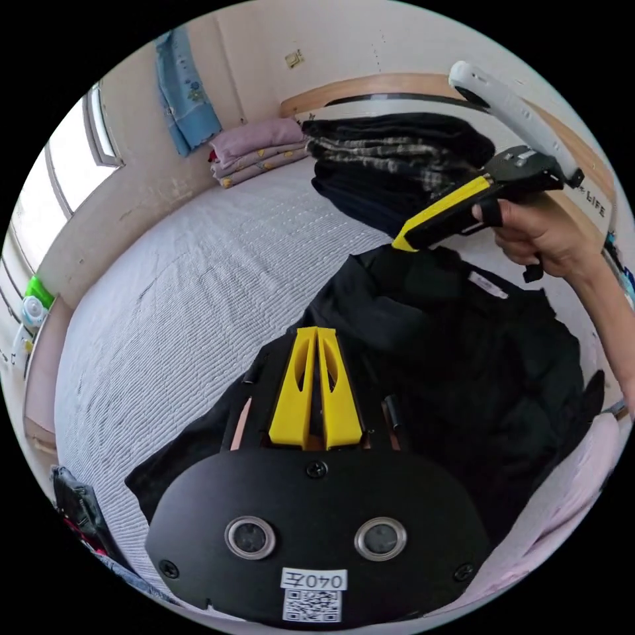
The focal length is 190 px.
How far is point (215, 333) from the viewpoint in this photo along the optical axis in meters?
0.312

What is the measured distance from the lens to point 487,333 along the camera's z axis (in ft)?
0.715

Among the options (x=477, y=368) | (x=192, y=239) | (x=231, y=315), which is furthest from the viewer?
(x=192, y=239)

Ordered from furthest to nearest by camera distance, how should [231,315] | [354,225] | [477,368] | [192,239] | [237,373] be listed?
1. [192,239]
2. [354,225]
3. [231,315]
4. [237,373]
5. [477,368]

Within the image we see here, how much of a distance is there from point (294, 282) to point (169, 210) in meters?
1.722

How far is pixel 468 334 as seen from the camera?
0.220 metres

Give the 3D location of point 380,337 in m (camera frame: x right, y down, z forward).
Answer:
(0.073, 0.017, 0.224)

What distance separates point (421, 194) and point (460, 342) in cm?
32.5

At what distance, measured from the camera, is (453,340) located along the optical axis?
21.2 cm

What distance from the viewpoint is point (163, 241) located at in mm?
709

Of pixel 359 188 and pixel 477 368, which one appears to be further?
pixel 359 188

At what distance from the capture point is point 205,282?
40.5cm

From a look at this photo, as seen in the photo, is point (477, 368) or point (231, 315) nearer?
point (477, 368)

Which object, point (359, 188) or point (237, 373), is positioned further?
point (359, 188)

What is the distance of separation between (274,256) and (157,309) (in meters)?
0.362

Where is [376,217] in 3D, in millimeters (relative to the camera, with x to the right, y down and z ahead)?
(130, -253, 392)

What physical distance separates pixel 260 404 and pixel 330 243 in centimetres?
40.1

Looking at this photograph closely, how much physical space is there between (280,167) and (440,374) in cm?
151.2

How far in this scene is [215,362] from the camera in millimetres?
279

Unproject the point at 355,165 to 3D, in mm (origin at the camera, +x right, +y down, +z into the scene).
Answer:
(83, -385, 352)

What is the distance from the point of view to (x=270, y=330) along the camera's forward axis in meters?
0.301

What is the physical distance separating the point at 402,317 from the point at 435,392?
102mm

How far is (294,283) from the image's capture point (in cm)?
35.1
